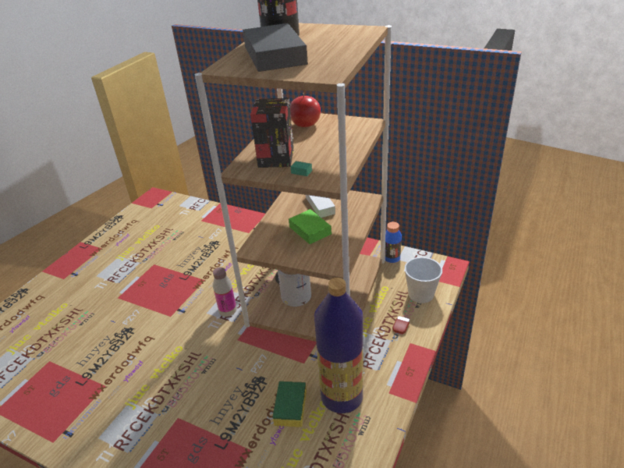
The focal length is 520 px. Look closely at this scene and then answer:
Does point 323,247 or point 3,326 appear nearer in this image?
point 323,247

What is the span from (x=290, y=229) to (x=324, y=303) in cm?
31.3

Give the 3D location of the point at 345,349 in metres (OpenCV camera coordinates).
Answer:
(0.059, 0.205, 0.929)

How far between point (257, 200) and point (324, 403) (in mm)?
1102

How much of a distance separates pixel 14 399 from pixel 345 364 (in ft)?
2.396

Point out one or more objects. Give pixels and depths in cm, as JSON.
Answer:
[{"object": "box", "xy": [310, 226], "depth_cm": 115.3}, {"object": "bottle", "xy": [339, 349], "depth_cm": 92.9}]

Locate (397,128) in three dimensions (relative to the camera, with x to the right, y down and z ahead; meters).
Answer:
(0.259, -0.320, 1.577)

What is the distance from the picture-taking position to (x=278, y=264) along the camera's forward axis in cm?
109.3

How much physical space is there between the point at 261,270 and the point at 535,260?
73.13 inches

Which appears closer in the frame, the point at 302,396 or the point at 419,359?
the point at 302,396

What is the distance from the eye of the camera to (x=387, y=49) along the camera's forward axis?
1.063 m

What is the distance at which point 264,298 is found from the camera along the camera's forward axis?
1303 mm

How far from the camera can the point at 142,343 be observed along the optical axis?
1.226m

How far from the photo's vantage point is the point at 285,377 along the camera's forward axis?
44.16 inches

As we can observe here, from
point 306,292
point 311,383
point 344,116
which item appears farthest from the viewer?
point 306,292

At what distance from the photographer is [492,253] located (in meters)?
2.792

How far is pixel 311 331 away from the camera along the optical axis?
120.4 centimetres

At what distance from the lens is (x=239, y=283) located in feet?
3.817
